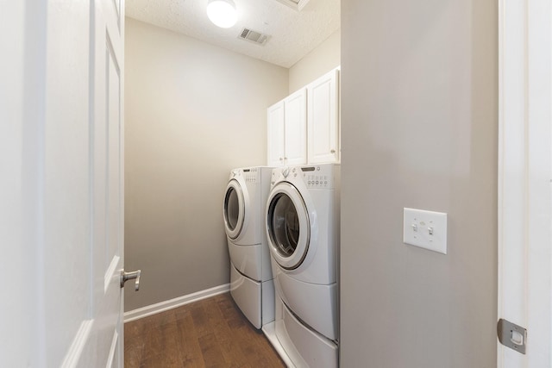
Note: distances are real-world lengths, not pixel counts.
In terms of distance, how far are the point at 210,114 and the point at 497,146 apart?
2210mm

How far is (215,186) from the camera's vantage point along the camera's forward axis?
2.28m

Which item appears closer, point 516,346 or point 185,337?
point 516,346

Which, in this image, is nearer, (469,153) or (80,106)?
(80,106)

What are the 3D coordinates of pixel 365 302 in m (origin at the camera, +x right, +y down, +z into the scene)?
(0.37, 0.49, 0.88)

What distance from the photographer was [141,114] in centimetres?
192

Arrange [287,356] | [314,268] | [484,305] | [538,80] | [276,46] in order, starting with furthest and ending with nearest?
[276,46] > [287,356] > [314,268] > [484,305] > [538,80]

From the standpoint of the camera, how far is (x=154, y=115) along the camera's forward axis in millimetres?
1976

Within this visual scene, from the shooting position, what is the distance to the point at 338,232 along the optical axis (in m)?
1.17

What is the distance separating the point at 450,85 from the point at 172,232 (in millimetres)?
2228

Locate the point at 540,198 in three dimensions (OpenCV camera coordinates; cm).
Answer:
(55, 3, 45)

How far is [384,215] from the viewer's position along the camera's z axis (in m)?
0.80

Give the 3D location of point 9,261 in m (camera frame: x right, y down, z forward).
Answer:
(-0.26, 0.08, 0.21)

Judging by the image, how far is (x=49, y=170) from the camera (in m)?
0.27

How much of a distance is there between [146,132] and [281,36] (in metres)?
1.59

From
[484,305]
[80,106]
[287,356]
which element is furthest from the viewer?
[287,356]

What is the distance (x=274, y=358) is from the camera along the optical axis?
4.86 feet

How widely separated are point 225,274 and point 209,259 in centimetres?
26

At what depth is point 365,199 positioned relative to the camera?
867 millimetres

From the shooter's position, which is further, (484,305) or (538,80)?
(484,305)

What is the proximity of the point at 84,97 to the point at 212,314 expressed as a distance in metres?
2.07

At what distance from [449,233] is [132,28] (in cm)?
264

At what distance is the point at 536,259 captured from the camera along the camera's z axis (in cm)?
45
